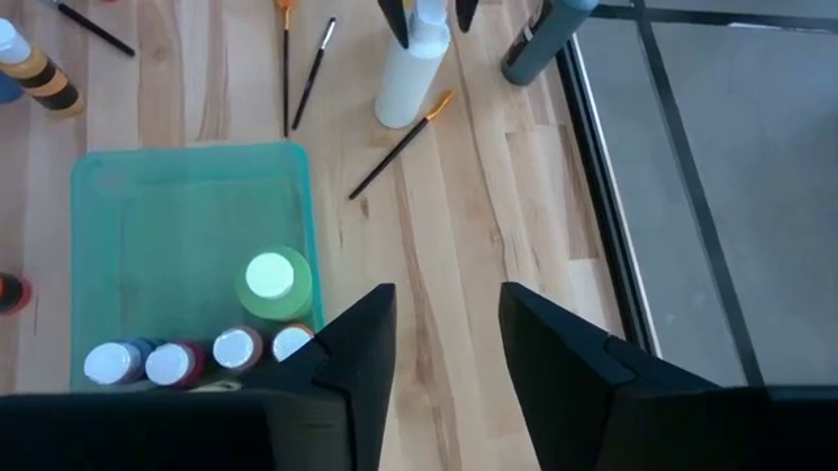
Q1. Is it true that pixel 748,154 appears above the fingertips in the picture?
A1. Yes

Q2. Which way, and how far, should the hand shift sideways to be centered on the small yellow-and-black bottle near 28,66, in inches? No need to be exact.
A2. Left 13 in

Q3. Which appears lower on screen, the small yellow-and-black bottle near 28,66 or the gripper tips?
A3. The gripper tips

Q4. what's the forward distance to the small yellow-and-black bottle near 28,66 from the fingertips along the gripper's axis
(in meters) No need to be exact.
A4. 0.27 m

